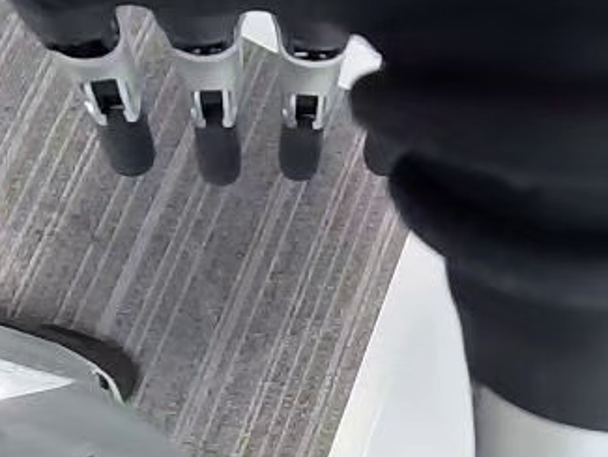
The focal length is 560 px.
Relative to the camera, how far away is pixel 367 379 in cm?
55.4

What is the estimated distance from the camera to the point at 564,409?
0.076 meters

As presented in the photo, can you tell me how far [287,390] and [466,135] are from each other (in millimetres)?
534

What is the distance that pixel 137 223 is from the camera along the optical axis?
21.51 inches

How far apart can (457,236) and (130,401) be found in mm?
527

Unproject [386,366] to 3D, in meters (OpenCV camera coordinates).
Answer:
(0.077, 0.128, 0.527)

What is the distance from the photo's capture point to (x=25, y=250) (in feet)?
1.723

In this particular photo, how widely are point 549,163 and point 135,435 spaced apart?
0.617 feet

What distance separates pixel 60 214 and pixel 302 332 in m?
0.256

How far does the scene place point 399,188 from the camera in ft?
0.270

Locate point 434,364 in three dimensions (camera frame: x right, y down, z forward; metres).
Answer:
(0.102, 0.106, 0.440)

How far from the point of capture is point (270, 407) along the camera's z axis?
1.855ft

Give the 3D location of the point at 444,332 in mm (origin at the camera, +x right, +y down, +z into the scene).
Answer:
(112, 82, 448)

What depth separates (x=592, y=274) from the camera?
63mm

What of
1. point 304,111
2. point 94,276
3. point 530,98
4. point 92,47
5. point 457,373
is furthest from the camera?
point 94,276

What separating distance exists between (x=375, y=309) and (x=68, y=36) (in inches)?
19.79

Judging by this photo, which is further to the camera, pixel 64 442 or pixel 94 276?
pixel 94 276

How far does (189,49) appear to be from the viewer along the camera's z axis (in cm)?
16.2

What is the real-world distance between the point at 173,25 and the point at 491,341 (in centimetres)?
11.1

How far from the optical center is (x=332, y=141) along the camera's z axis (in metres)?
0.593

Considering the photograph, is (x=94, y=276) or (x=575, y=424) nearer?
(x=575, y=424)

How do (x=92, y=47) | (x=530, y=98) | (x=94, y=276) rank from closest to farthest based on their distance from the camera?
1. (x=530, y=98)
2. (x=92, y=47)
3. (x=94, y=276)

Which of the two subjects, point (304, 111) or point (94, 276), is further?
point (94, 276)
